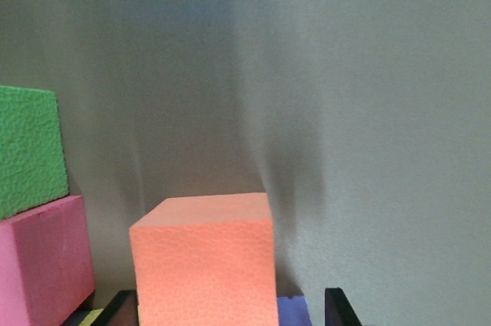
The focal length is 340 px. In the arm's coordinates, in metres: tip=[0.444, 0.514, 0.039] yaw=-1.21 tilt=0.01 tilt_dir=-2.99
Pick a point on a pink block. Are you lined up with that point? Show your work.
Pink block: pixel (32, 272)
Spot straight below the gripper: (231, 294)
Error right in the image ≈ -0.089 m
Error up in the image ≈ 0.016 m
Image right, in the arm's axes = (cos(yaw), sin(yaw)) = (cos(-1.21), sin(-1.21)) = (0.353, -0.936)
Image up, in the arm's axes = (-sin(yaw), cos(yaw)) = (0.936, 0.353)
Move = error right × image right + error up × image up = -0.089 × (0.353, -0.936) + 0.016 × (0.936, 0.353) = (-0.016, 0.089) m
New position = tip + move = (0.444, 0.514) + (-0.016, 0.089) = (0.428, 0.603) m
Length of the move = √((-0.016)² + 0.089²) = 0.090 m
Lined up (within 0.02 m)? 0.090 ≥ 0.02, so no
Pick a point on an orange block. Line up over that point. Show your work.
Orange block: pixel (202, 249)
Spot straight below the gripper: (231, 294)
Error right in the image ≈ -0.009 m
Error up in the image ≈ 0.033 m
Image right, in the arm's axes = (cos(yaw), sin(yaw)) = (cos(-1.21), sin(-1.21)) = (0.353, -0.936)
Image up, in the arm's axes = (-sin(yaw), cos(yaw)) = (0.936, 0.353)
Move = error right × image right + error up × image up = -0.009 × (0.353, -0.936) + 0.033 × (0.936, 0.353) = (0.028, 0.020) m
New position = tip + move = (0.444, 0.514) + (0.028, 0.020) = (0.472, 0.534) m
Length of the move = √(0.028² + 0.020²) = 0.034 m
Lined up before the move (within 0.02 m)? 0.034 ≥ 0.02, so no
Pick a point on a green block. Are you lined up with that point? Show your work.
Green block: pixel (18, 170)
Spot straight below the gripper: (231, 294)
Error right in the image ≈ -0.099 m
Error up in the image ≈ 0.062 m
Image right, in the arm's axes = (cos(yaw), sin(yaw)) = (cos(-1.21), sin(-1.21)) = (0.353, -0.936)
Image up, in the arm's axes = (-sin(yaw), cos(yaw)) = (0.936, 0.353)
Move = error right × image right + error up × image up = -0.099 × (0.353, -0.936) + 0.062 × (0.936, 0.353) = (0.023, 0.115) m
New position = tip + move = (0.444, 0.514) + (0.023, 0.115) = (0.467, 0.629) m
Length of the move = √(0.023² + 0.115²) = 0.117 m
Lined up (within 0.02 m)? 0.117 ≥ 0.02, so no
